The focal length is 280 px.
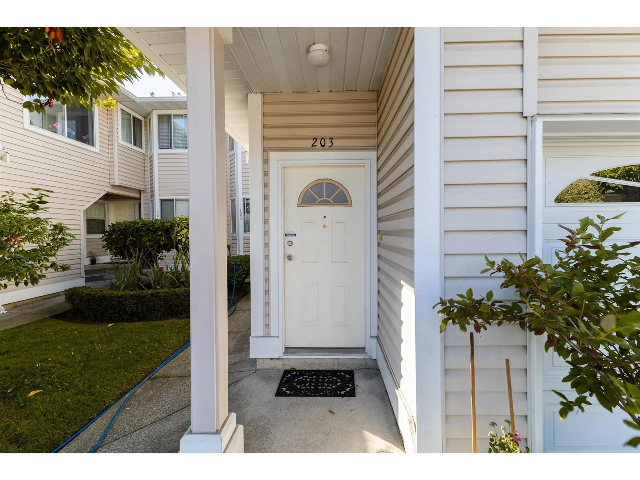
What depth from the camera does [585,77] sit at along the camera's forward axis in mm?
1469

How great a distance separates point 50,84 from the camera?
2025 millimetres

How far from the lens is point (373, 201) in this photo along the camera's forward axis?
2.70 metres

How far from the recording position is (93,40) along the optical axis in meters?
2.19

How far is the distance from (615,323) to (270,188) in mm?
2441

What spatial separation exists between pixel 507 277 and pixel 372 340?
1.69 metres

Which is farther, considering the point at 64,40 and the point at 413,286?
the point at 64,40

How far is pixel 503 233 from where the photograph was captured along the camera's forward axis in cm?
148

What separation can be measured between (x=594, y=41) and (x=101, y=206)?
9574 mm

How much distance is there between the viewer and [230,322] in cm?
416

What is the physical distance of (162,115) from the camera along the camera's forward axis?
809 centimetres

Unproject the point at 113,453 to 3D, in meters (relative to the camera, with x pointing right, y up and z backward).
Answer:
(-0.93, -0.97, -1.28)

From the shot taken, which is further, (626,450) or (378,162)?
(378,162)

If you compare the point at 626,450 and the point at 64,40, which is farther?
the point at 64,40

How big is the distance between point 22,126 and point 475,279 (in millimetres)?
7399

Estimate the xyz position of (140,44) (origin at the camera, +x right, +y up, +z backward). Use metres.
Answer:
(-1.23, 1.34, -1.94)

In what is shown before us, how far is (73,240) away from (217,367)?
6396 mm

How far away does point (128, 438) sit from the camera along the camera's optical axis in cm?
182

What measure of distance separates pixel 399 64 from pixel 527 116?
0.83 m

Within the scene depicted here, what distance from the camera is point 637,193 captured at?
5.01ft

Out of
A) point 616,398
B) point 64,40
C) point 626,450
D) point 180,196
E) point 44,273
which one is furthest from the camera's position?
point 180,196

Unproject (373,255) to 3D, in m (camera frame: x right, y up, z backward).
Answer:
(0.51, -0.15, -2.72)

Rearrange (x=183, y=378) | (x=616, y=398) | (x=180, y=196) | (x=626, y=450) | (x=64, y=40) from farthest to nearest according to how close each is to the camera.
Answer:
1. (x=180, y=196)
2. (x=183, y=378)
3. (x=64, y=40)
4. (x=626, y=450)
5. (x=616, y=398)
